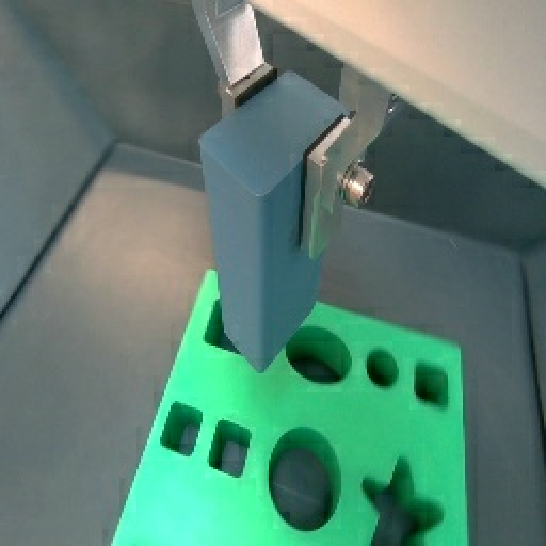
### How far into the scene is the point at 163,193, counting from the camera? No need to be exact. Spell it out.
four hundred thirty-two millimetres

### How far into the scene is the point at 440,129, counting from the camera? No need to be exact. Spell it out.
three hundred twenty-nine millimetres

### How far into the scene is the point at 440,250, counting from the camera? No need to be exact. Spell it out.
three hundred eighty-seven millimetres

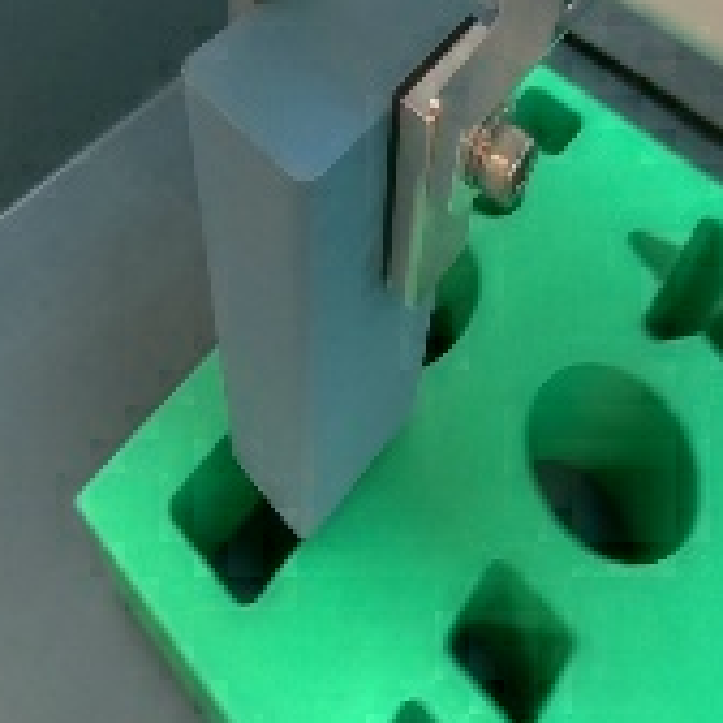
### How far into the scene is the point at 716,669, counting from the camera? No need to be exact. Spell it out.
one hundred eighty-four millimetres

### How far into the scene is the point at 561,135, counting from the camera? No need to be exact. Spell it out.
two hundred ninety millimetres

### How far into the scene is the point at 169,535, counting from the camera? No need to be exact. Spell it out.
one hundred eighty-eight millimetres

